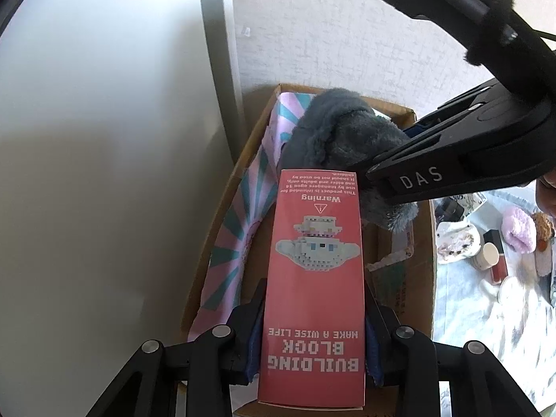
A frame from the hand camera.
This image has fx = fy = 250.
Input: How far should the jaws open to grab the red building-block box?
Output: 3.9 centimeters.
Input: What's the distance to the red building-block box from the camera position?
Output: 8.5 centimeters.
